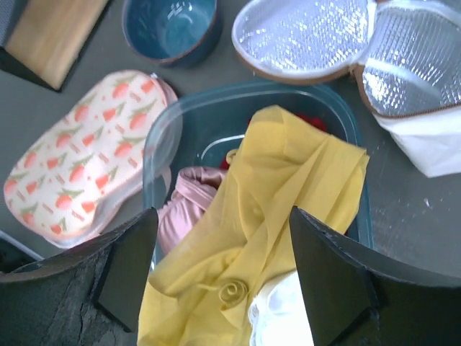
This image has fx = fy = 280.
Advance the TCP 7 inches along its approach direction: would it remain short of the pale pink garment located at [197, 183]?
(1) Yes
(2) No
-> (2)
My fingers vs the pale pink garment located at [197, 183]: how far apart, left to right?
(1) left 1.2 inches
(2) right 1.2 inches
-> (1)
